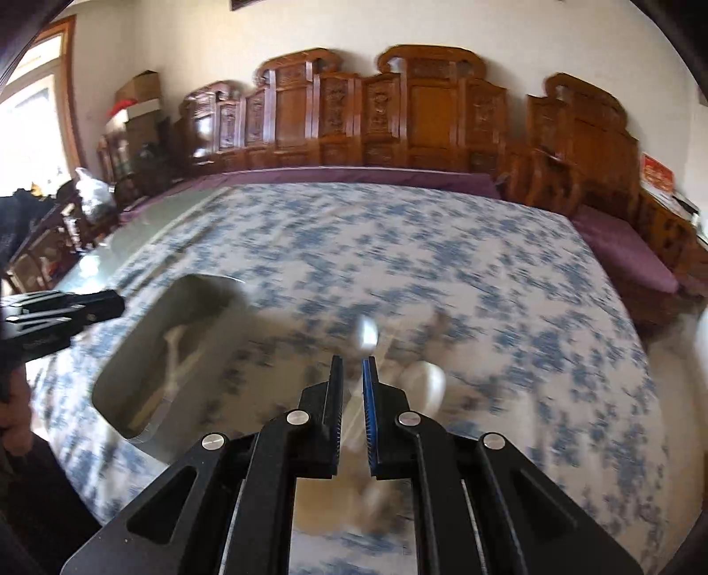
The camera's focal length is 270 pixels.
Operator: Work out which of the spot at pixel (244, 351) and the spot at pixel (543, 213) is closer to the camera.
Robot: The spot at pixel (244, 351)
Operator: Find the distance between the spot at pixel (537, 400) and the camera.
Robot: 207 millimetres
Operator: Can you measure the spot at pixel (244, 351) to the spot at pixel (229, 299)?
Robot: 71 millimetres
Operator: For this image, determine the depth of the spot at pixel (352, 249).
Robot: 417 millimetres
